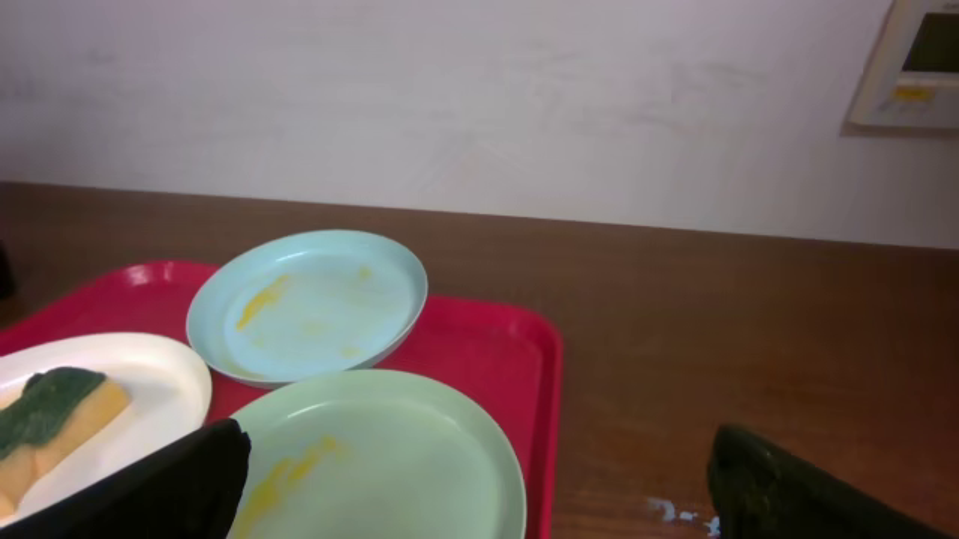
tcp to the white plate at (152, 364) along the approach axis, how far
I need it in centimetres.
21.2 cm
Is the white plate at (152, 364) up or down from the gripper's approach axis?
down
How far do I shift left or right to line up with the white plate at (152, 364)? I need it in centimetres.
left 23.3 cm
